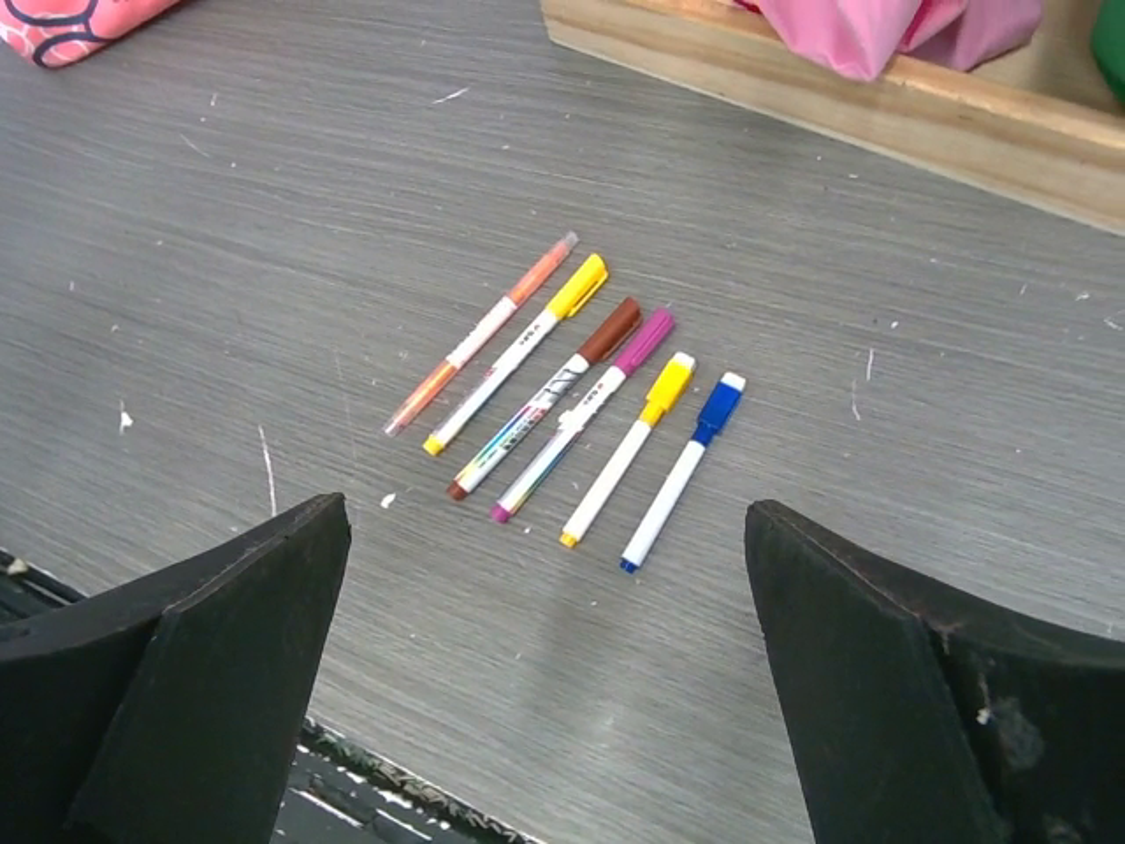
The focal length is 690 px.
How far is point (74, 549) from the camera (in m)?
0.40
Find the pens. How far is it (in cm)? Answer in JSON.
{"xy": [607, 382], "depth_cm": 35.6}
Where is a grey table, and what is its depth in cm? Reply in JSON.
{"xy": [211, 227], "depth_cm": 45.8}
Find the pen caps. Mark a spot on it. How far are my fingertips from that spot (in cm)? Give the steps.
Where the fingertips would meet: pixel (542, 512), depth ~ 14.9 cm
Pen caps: pixel (667, 378), depth ~ 34.7 cm
Ahead = object depth - fingertip depth = 34.7 - 14.9 = 19.8 cm
Right of the fingertips ~ 5.9 cm
Down from the fingertips ~ -4.3 cm
Total distance = sqrt(ahead**2 + right**2 + down**2) = sqrt(19.8**2 + 5.9**2 + (-4.3)**2) = 21.1 cm
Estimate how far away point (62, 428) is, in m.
0.43
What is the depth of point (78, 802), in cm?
6.9
